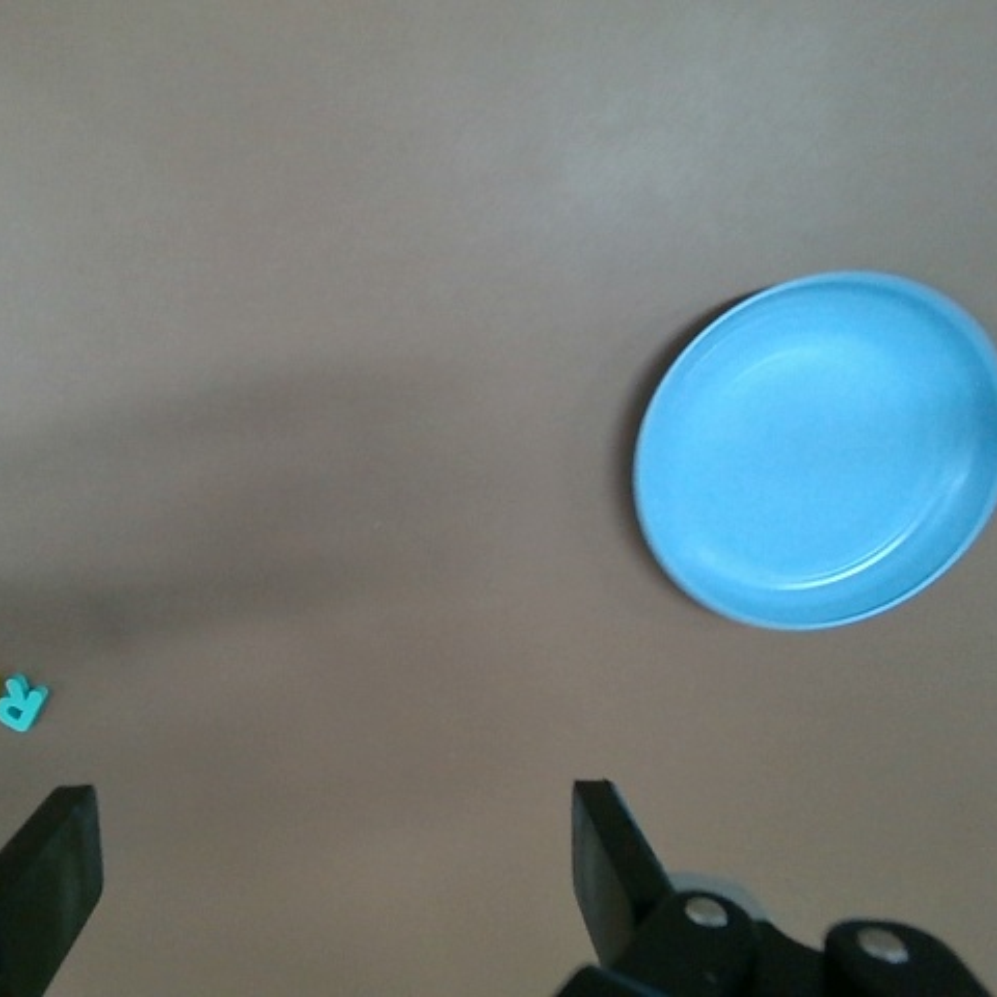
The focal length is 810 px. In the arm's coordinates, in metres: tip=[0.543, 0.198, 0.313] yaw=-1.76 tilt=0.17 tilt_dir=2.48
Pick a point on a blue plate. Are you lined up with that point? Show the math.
Blue plate: pixel (827, 445)
Spot straight below the gripper: (409, 461)
Error right in the picture ≈ 0.234 m
Error up in the picture ≈ 0.011 m
Picture right, in the arm's axes = (cos(yaw), sin(yaw)) = (cos(-1.76), sin(-1.76)) = (-0.188, -0.982)
Picture up, in the arm's axes = (-sin(yaw), cos(yaw)) = (0.982, -0.188)
Move = error right × picture right + error up × picture up = 0.234 × (-0.188, -0.982) + 0.011 × (0.982, -0.188) = (-0.033, -0.232) m
New position = tip + move = (0.543, 0.198) + (-0.033, -0.232) = (0.510, -0.034) m
Distance to move = √((-0.033)² + (-0.232)²) = 0.234 m
Lined up (within 0.02 m)? 0.234 ≥ 0.02, so no
